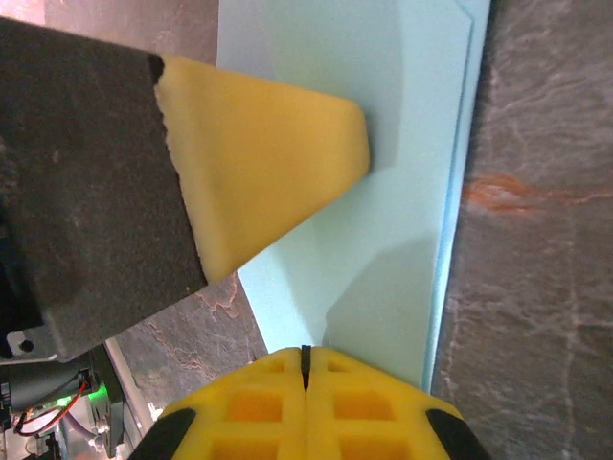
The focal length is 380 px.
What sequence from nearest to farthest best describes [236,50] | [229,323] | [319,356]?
[319,356], [236,50], [229,323]

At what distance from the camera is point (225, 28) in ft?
0.392

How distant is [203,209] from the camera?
0.181ft

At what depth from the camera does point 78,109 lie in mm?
48

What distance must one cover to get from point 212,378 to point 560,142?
5.78 inches

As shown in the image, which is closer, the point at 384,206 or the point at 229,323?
the point at 384,206

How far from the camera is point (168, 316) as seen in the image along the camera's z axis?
7.44 inches

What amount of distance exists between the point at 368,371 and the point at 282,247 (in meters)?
0.042

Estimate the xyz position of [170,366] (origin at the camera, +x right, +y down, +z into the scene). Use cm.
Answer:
(-7.4, 7.3, 19.6)

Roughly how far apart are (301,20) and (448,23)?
41mm

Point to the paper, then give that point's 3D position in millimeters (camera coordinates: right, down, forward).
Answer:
[413, 191], at (19, -7, 70)

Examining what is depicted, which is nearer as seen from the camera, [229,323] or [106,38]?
[229,323]

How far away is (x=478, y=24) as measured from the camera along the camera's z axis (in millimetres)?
59

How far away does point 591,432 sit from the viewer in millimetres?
53

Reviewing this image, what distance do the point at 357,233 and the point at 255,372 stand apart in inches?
1.43

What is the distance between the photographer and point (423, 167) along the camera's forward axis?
0.223 ft

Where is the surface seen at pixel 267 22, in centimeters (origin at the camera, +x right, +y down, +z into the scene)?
(-1.2, -5.5, 10.1)

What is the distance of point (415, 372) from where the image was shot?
0.246 feet
